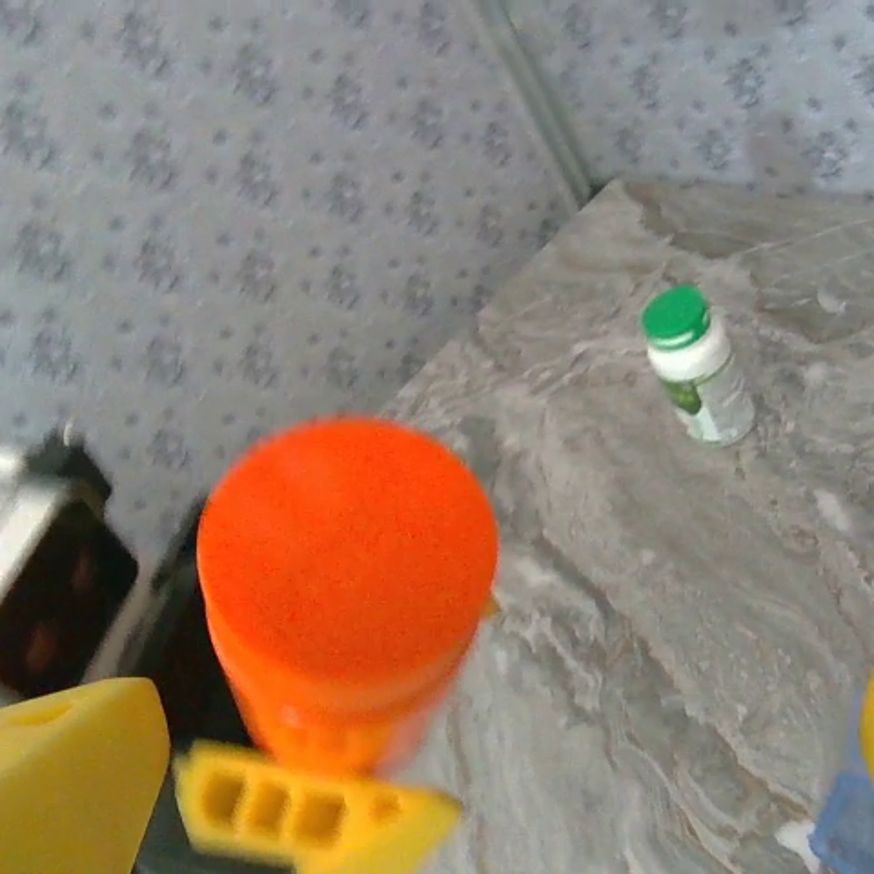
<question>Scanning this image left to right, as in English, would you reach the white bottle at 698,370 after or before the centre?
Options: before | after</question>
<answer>after</answer>
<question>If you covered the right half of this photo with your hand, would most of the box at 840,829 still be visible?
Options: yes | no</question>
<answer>no</answer>
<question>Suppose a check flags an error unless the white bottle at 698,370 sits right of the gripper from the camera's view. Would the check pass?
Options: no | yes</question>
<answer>yes</answer>
